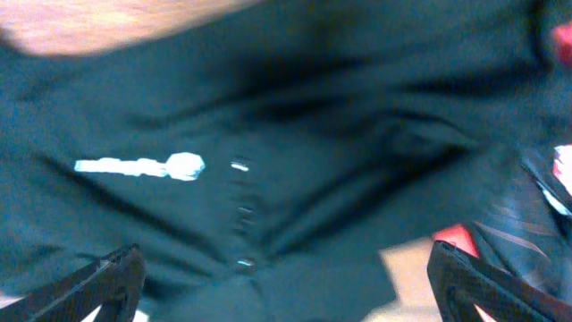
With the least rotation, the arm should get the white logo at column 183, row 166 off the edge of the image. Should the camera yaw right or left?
right
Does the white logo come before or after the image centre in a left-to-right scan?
before
